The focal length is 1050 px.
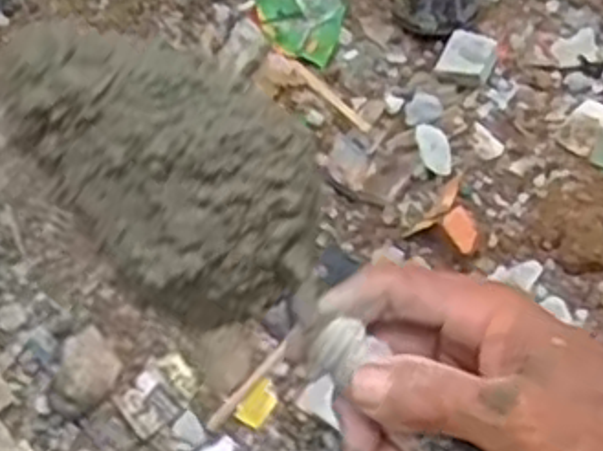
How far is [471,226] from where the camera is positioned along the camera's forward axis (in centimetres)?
155.9

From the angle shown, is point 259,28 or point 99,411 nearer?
point 99,411

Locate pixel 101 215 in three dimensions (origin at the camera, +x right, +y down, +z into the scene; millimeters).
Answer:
(-83, -4, 440)

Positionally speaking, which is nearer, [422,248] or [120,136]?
[120,136]

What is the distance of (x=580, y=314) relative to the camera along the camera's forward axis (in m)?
1.526

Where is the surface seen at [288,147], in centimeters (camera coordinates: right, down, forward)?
(-0.5, -3.2, 43.1)

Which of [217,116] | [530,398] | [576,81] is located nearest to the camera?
[530,398]

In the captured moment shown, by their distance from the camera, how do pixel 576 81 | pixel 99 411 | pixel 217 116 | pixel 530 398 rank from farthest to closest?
1. pixel 576 81
2. pixel 99 411
3. pixel 217 116
4. pixel 530 398

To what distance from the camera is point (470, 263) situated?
5.129 ft

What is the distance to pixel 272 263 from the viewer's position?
1.445ft

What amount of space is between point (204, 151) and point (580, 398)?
0.175 m

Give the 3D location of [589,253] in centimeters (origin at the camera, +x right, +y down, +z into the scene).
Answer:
(42.7, 4.2, 153.4)

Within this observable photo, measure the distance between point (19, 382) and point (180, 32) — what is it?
639 mm

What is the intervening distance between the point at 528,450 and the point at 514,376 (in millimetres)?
29

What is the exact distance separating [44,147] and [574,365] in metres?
0.228

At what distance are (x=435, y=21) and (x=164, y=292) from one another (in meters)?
1.338

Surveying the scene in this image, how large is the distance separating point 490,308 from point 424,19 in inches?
53.71

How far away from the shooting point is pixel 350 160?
1655mm

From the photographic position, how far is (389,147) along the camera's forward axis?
1.635 meters

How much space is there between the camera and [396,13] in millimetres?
1743

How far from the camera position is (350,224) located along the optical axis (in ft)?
5.264

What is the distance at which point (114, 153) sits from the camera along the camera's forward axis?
42.9 cm

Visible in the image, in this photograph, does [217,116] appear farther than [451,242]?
No
